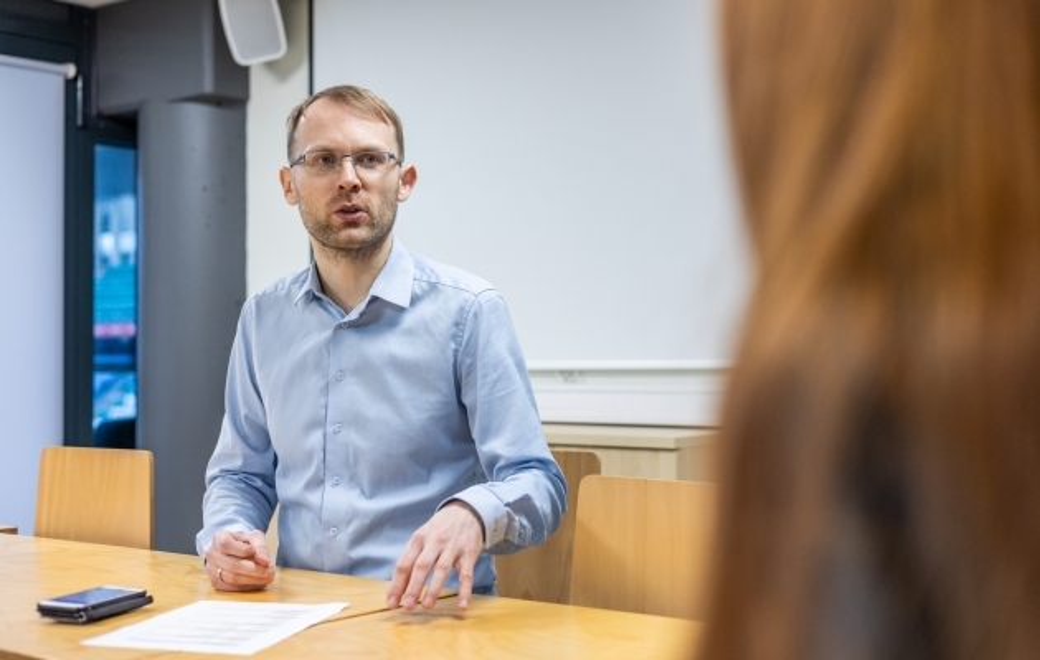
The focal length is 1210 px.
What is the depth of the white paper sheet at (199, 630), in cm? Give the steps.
Edges: (84, 644), (347, 604)
Physical size across the line of sight ~ 38.4 cm
Apparent size = sqrt((347 - 84)**2 + (644 - 604)**2) = 266 px
Depth = focal length * physical size / apparent size = 1210 * 38.4 / 266 = 174.7 cm
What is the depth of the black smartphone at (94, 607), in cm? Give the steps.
Edges: (41, 615), (146, 591)
Physical size across the line of sight ~ 16.5 cm
Apparent size = sqrt((146 - 41)**2 + (615 - 591)**2) = 108 px
Depth = focal length * physical size / apparent size = 1210 * 16.5 / 108 = 184.9 cm
